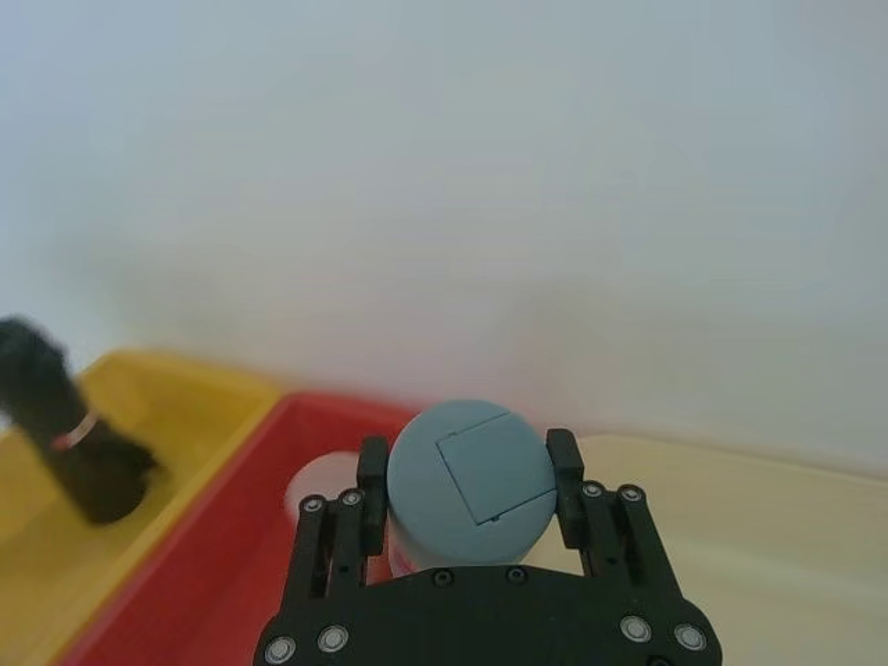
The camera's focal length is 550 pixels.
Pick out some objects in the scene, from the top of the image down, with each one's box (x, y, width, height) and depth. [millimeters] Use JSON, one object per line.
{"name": "black bottle", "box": [0, 318, 158, 205], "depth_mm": 370}
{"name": "yellow bin", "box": [0, 351, 282, 315], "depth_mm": 371}
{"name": "red bin", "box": [61, 393, 355, 273], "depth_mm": 330}
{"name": "pink round object", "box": [284, 452, 107, 132], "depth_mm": 313}

